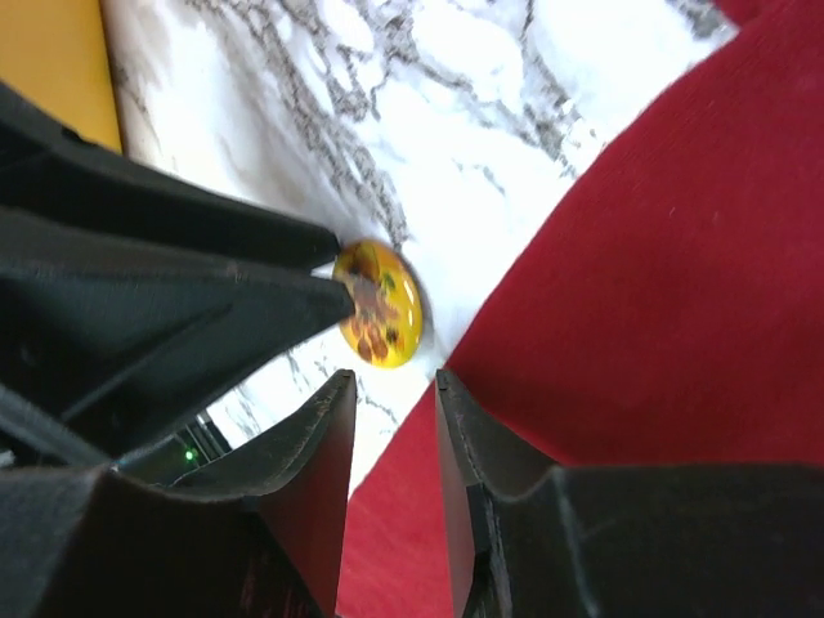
### Sideways move to line up with the fabric at 650,334, please. I need it in cm.
Right 5.3 centimeters

